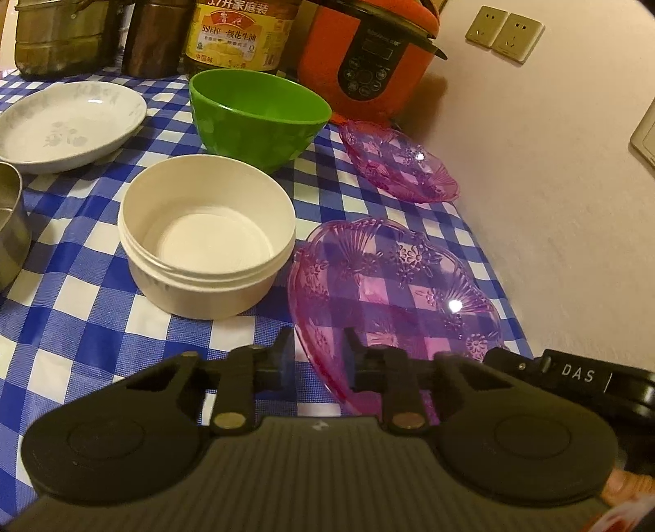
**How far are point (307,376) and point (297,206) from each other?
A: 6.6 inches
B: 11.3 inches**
A: 6.6 inches

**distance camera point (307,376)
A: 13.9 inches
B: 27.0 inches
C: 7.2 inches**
C: 7.2 inches

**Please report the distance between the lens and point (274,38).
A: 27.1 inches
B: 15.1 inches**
B: 15.1 inches

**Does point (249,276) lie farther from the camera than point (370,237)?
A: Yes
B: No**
B: No

